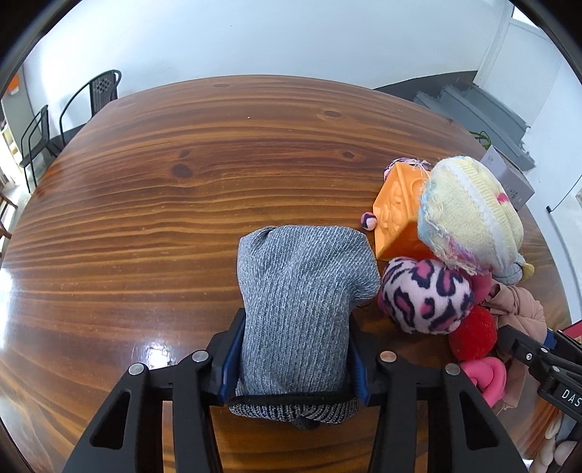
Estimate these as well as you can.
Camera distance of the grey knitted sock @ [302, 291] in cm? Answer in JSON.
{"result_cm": 8.7}
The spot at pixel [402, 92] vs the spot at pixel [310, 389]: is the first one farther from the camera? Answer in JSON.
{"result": true}
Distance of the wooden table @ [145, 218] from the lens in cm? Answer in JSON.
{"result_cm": 15.5}
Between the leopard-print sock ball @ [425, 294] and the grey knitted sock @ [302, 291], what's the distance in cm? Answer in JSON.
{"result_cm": 6.1}
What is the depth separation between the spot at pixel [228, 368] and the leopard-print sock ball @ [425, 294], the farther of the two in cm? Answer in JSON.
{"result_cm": 2.3}
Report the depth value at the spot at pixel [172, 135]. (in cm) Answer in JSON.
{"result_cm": 21.6}
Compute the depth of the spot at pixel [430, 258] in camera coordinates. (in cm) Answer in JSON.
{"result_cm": 13.1}
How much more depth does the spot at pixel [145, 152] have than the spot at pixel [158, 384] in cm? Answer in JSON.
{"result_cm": 13.8}
